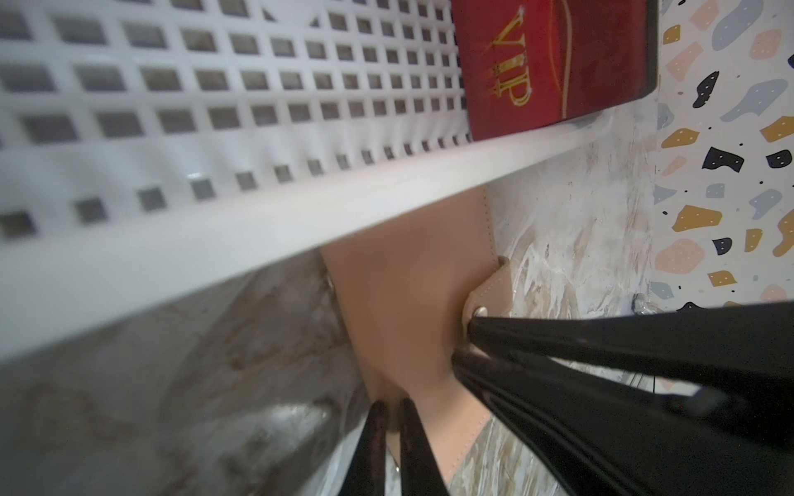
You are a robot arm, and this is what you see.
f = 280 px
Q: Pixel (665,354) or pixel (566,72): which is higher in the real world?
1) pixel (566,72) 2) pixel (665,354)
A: 2) pixel (665,354)
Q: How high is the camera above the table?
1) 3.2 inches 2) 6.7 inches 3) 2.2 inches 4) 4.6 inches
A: 1) 3.2 inches
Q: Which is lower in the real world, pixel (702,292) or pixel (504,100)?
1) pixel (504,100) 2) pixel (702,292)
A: 1) pixel (504,100)
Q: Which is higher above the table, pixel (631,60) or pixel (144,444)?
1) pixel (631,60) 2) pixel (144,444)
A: 1) pixel (631,60)
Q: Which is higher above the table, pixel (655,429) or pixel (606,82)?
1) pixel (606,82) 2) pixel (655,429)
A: 2) pixel (655,429)
